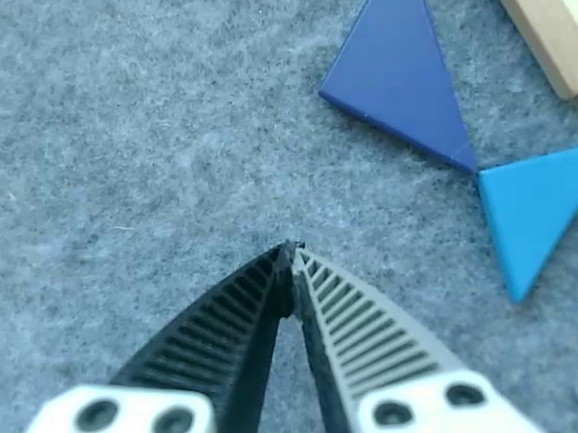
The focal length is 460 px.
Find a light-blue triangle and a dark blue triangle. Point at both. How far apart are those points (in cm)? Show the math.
Light-blue triangle: at (534, 197), depth ≈ 11.4 cm
Dark blue triangle: at (387, 76), depth ≈ 12.2 cm
Difference in the image plane ≈ 4.7 cm
Depth difference = 12.2 - 11.4 = 0.8 cm
Distance = √(difference in the image plane² + depth difference²) = √(4.7² + 0.8²) = 4.8 cm
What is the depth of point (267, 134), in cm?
13.7
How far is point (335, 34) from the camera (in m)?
0.14
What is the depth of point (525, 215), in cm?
11.4
